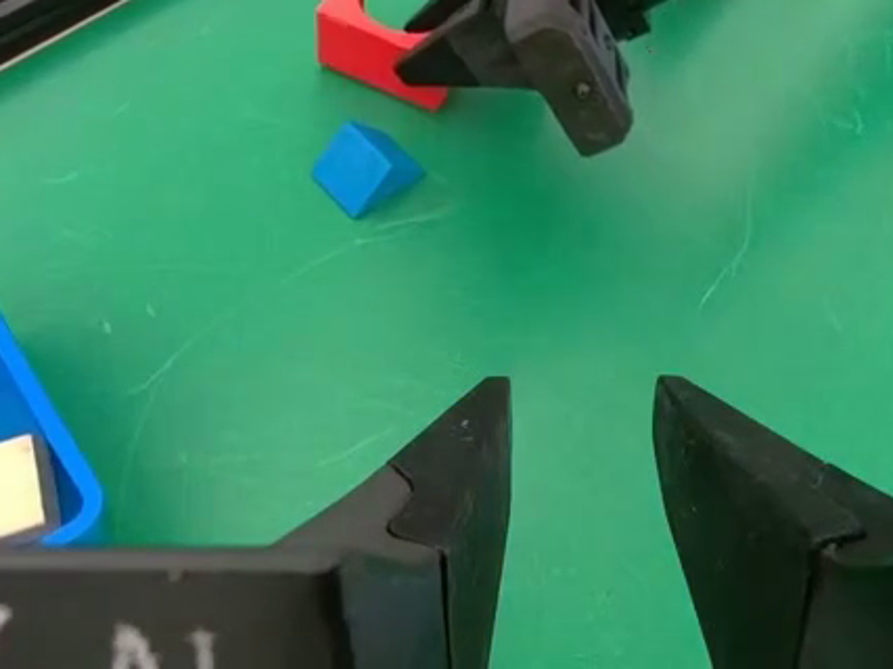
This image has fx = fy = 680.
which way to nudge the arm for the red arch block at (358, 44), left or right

left

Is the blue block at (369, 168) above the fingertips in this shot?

yes

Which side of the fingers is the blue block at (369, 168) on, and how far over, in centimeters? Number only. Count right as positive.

-7.2

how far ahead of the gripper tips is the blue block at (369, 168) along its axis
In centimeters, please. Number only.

18.2

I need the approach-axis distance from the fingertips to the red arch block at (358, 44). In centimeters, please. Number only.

22.2

